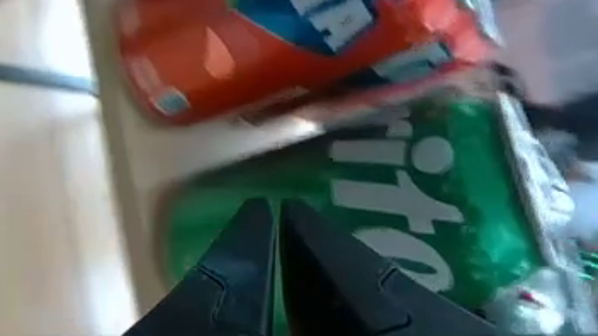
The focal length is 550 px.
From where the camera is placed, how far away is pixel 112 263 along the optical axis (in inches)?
14.52

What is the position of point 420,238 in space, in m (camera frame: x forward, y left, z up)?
(0.156, -0.033, -0.019)

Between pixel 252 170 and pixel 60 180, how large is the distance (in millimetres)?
214

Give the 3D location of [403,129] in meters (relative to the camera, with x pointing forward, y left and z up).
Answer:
(0.158, -0.029, 0.011)

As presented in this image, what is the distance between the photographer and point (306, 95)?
20.7cm

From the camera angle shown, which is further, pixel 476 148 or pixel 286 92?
pixel 286 92

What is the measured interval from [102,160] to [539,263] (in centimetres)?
30.7

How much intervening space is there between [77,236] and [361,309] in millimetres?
319

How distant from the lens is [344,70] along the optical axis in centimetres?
19.0

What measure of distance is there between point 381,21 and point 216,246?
11.1 centimetres

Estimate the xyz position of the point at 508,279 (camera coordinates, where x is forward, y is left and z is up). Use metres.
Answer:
(0.157, -0.056, -0.030)

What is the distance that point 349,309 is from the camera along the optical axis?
0.221 feet

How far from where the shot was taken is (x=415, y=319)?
0.065m

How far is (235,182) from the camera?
7.25 inches

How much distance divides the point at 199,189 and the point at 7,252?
0.172 metres

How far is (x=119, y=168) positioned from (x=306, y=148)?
0.075m

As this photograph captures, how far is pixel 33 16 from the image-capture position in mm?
355

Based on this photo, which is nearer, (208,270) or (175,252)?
(208,270)

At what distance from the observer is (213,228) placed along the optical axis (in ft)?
0.601

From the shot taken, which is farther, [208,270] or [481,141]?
[481,141]

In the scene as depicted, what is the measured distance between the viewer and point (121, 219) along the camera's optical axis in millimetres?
203

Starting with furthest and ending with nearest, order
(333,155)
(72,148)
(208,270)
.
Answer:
(72,148) → (333,155) → (208,270)

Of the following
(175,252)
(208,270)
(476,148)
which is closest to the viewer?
(208,270)
